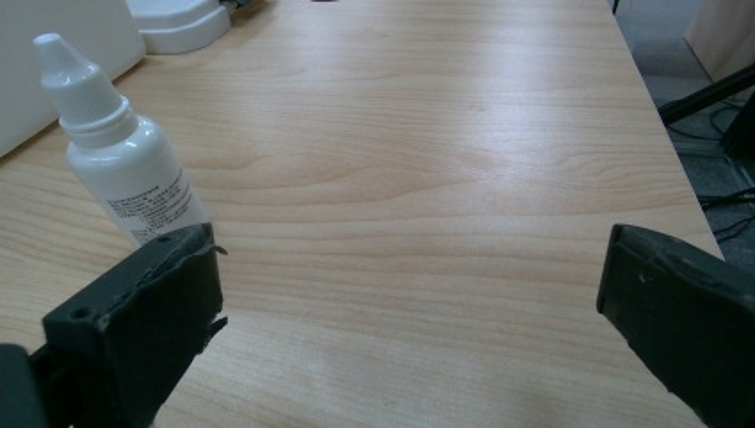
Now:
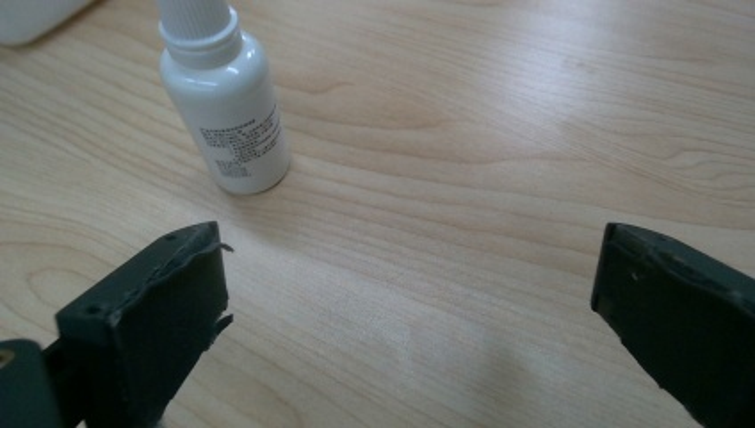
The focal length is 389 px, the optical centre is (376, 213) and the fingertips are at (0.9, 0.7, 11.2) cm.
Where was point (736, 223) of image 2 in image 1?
[624, 206]
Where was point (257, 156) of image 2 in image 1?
[169, 221]
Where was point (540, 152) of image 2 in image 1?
[441, 179]
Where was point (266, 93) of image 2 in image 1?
[167, 162]
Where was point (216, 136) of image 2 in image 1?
[124, 206]
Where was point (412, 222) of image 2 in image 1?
[325, 259]
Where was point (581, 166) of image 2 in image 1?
[478, 184]
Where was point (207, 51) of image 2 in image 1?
[102, 129]
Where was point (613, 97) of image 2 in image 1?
[501, 125]
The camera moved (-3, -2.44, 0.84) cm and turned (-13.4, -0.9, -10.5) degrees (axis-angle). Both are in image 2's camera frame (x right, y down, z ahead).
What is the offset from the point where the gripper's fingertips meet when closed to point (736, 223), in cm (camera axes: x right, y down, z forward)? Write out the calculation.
In image 1: (624, 206)
Lens distortion: small
Corrected for the turn = (624, 206) rotated by (13.4, 0.9, 10.5) degrees = (643, 161)
Disparity in x = 643 - 736 = -93 px
Pixels from centre = 643 - 376 = 267 px
Depth = (focal length × move right - pixels from centre × move ahead) / disparity = (389 × (-3) - 267 × 0.84) / (-93) = (-1167 - 224.28) / (-93) = -1391.28 / (-93) = 15.0 cm
Right of the camera = (x - centre x) × depth / focal length = (736 - 376) × 15.0 / 389 = 13.9 cm
Down from the camera = (y - centre y) × depth / focal length = (223 - 213) × 15.0 / 389 = 0.4 cm
From the fingertips = (right, down, depth) - fingertips = (13.9, 0.4, 15.0) - (0.9, 0.7, 11.2) = (13.0, -0.3, 3.8) cm
Would closing now pinch that exact spot? no
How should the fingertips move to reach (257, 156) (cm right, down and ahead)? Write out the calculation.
In image 1: (169, 221)
Lens distortion: small
Corrected for the turn = (169, 221) rotated by (13.4, 0.9, 10.5) degrees = (180, 91)
Disparity in x = 180 - 257 = -77 px
Pixels from centre = 180 - 376 = -196 px
Depth = (focal length × move right - pixels from centre × move ahead) / disparity = (389 × (-3) - (-196) × 0.84) / (-77) = (-1167 - (-164.64)) / (-77) = -1002.36 / (-77) = 13.0 cm
Right of the camera = (x - centre x) × depth / focal length = (257 - 376) × 13.0 / 389 = -4.0 cm
Down from the camera = (y - centre y) × depth / focal length = (156 - 213) × 13.0 / 389 = -1.9 cm
From the fingertips = (right, down, depth) - fingertips = (-4.0, -1.9, 13.0) - (0.9, 0.7, 11.2) = (-4.9, -2.6, 1.8) cm
Would closing now pinch that exact spot? no
